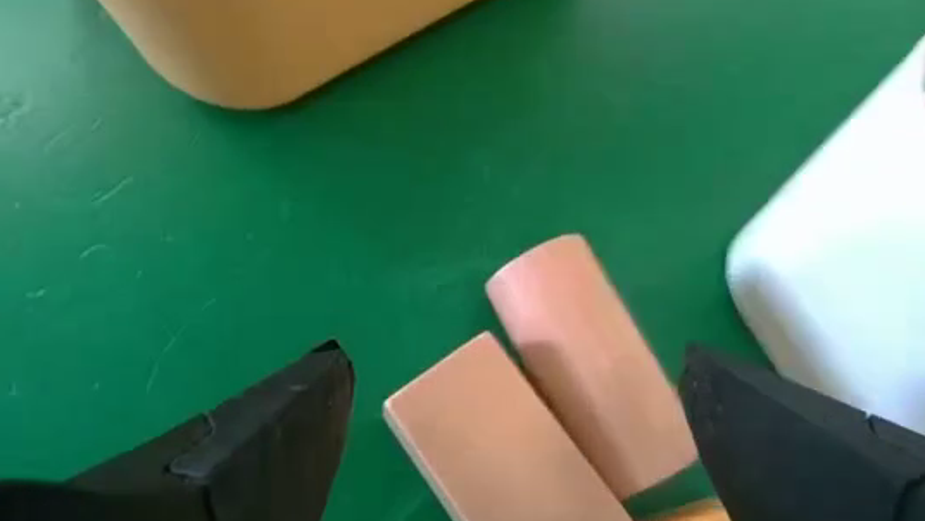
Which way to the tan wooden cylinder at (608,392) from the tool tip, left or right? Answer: Right, no doubt.
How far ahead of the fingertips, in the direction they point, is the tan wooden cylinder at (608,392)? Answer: That'd be 4.3 centimeters.
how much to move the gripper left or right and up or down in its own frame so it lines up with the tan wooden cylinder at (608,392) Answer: Move the gripper 2.9 centimeters right and 3.3 centimeters down.
